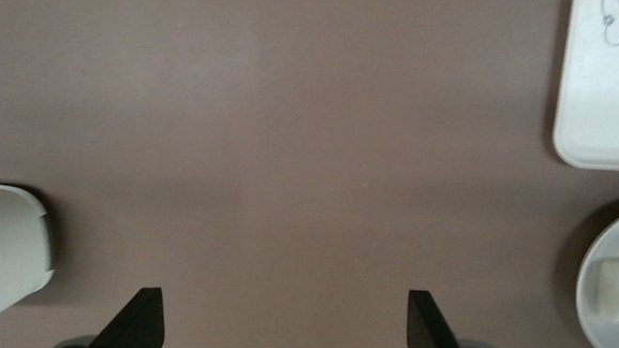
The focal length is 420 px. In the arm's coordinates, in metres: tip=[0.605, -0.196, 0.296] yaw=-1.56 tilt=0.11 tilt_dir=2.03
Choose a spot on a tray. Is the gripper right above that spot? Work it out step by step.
Tray: pixel (608, 88)
Where the gripper would land: (329, 176)
Error right in the image ≈ 0.283 m
Error up in the image ≈ 0.091 m
Image right, in the arm's axes = (cos(yaw), sin(yaw)) = (cos(-1.56), sin(-1.56)) = (0.011, -1.000)
Image up, in the arm's axes = (-sin(yaw), cos(yaw)) = (1.000, 0.011)
Move = error right × image right + error up × image up = 0.283 × (0.011, -1.000) + 0.091 × (1.000, 0.011) = (0.094, -0.282) m
Target = tip + move = (0.605, -0.196) + (0.094, -0.282) = (0.699, -0.478) m
Length of the move = √(0.094² + (-0.282)²) = 0.297 m
Lined up (within 0.02 m)? 0.297 ≥ 0.02, so no
